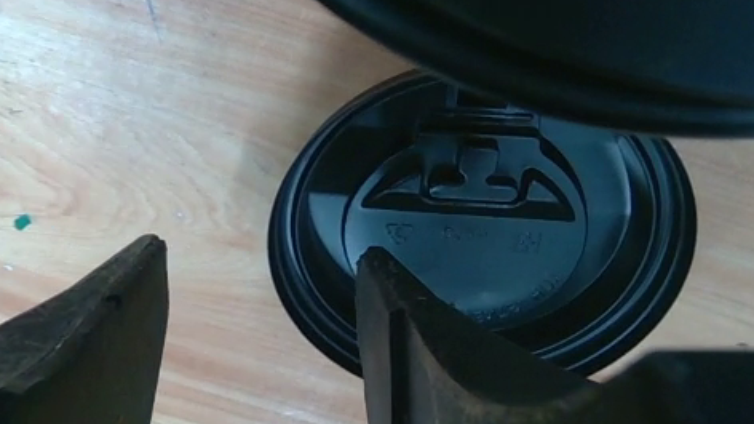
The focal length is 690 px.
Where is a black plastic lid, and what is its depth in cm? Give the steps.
Location: (526, 207)
Edges: (279, 194), (672, 300)
Apparent size = sqrt((672 - 279)^2 + (300 - 194)^2) = 407 px
Actual size: about 9.6 cm
Distance from the camera = focal length * actual size / apparent size = 690 * 9.6 / 407 = 16.3 cm
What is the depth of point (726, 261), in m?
0.168
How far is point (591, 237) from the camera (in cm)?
16.3
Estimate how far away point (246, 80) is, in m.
0.166
